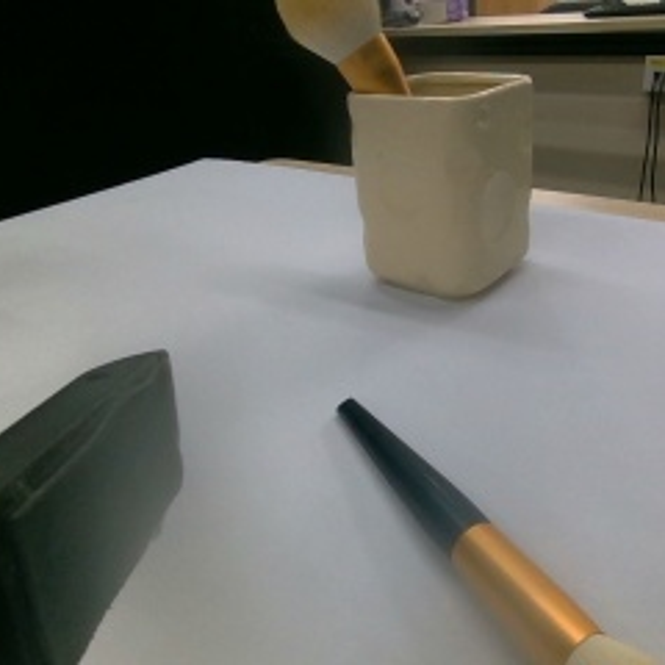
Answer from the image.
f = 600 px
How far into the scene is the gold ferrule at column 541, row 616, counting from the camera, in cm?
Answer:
Estimated at 14.6 centimetres.
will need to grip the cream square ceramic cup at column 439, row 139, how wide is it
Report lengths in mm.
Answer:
The cream square ceramic cup at column 439, row 139: about 95 millimetres.
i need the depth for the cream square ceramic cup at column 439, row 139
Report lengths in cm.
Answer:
Estimated at 28.9 centimetres.
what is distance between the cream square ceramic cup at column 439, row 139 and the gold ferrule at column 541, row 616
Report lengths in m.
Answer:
Roughly 0.216 metres in a straight line.
